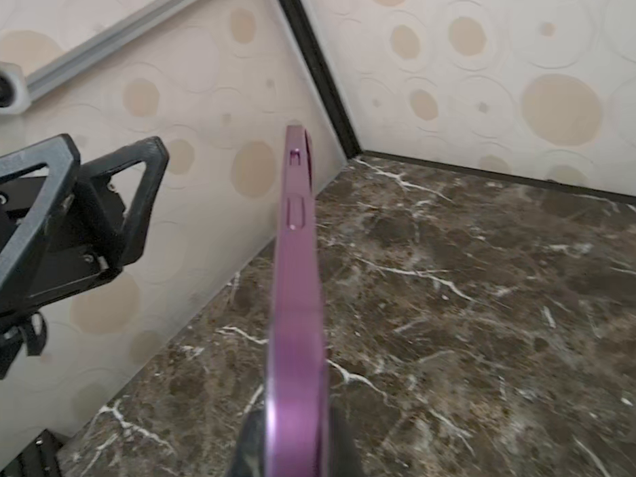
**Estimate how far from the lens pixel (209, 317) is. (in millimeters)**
769 mm

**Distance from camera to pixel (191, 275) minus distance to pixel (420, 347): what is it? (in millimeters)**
268 mm

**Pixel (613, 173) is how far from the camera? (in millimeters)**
623 mm

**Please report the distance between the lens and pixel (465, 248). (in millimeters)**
647 mm

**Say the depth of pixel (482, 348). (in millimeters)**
536 mm

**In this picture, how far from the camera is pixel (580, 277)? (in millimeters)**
545 mm

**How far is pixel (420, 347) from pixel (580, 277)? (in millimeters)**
196 mm

